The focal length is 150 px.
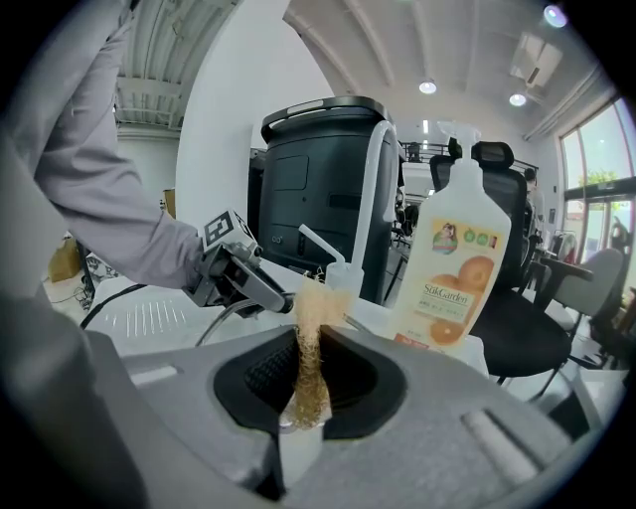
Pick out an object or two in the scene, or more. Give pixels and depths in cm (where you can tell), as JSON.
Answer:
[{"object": "sponge", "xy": [309, 347]}, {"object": "faucet", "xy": [370, 189], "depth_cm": 17.0}, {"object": "orange-labelled soap bottle", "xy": [458, 268]}]

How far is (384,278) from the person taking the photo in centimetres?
53.4

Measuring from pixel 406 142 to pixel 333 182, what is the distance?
19.869ft

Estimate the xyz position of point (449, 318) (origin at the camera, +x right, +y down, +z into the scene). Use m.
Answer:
(0.139, 0.072, 0.120)

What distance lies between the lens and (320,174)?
45.1 cm

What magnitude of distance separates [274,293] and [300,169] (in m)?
0.445

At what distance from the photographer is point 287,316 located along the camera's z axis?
271 millimetres

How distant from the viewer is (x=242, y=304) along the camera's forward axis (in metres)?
0.215

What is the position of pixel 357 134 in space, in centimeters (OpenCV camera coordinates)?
(12.2, -35.5, 38.8)

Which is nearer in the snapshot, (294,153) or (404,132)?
(294,153)

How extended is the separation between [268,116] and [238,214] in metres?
0.383

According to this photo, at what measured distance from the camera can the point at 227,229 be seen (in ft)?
0.689

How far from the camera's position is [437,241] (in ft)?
0.401

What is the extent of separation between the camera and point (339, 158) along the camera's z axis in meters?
0.421

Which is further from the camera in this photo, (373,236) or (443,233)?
(373,236)

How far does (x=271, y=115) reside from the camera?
1.378 ft

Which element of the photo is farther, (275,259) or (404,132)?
(404,132)

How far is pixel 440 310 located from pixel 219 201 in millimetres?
619
